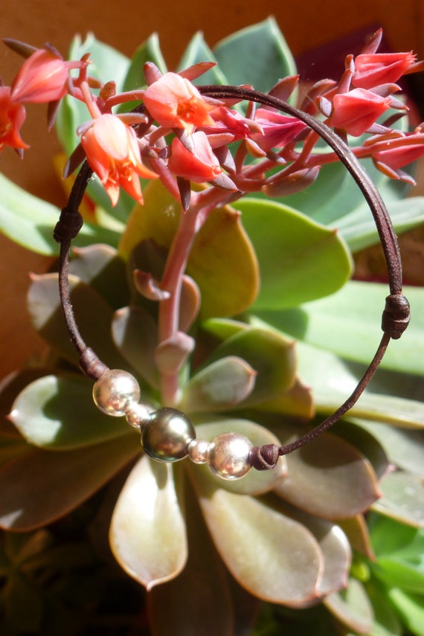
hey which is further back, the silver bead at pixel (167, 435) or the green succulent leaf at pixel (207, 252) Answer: green succulent leaf
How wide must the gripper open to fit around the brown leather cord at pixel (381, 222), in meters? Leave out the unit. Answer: 0.065
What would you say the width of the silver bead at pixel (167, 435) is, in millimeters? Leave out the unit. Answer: 10
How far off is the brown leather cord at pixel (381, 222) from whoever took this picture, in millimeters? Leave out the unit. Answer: 151
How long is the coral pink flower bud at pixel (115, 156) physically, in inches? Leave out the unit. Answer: 0.6
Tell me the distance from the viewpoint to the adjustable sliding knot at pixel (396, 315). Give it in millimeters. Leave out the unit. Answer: 155
